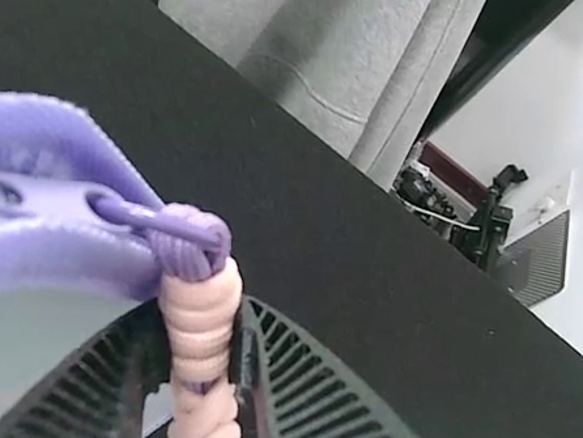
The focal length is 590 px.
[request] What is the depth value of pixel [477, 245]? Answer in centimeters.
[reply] about 147.4 centimeters
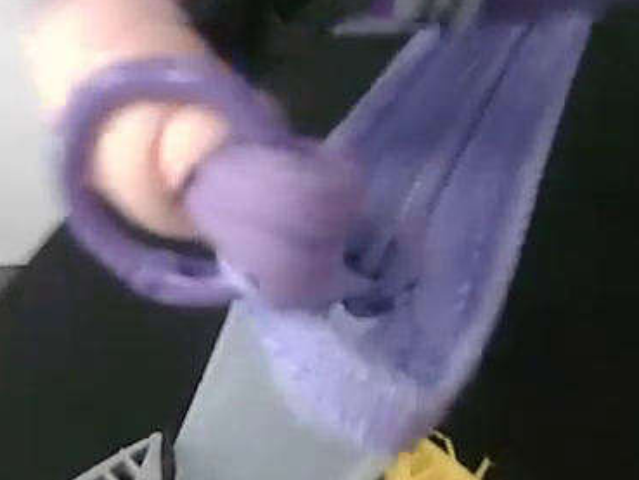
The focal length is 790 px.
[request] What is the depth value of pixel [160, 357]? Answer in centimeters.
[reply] about 38.9 centimeters
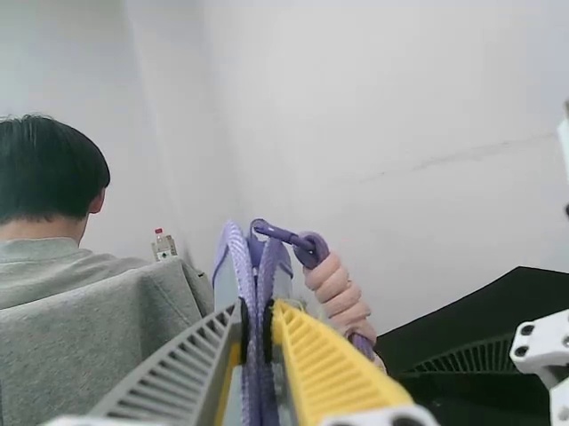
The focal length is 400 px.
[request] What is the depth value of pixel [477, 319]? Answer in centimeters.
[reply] about 50.9 centimeters
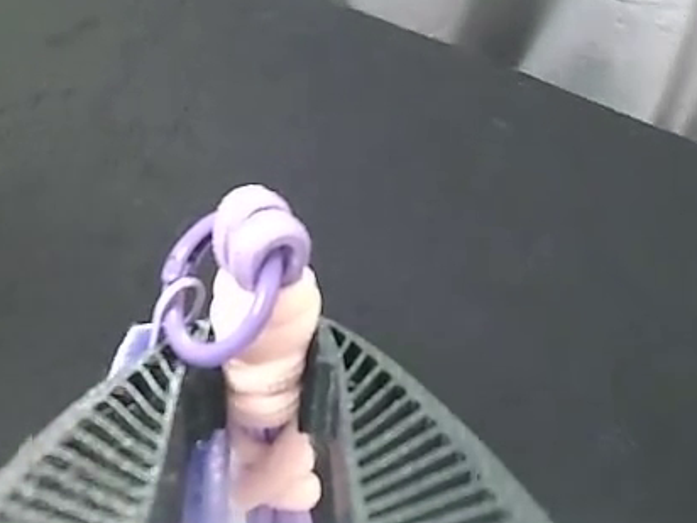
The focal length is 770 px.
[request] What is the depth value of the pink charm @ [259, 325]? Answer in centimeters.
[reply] about 11.8 centimeters
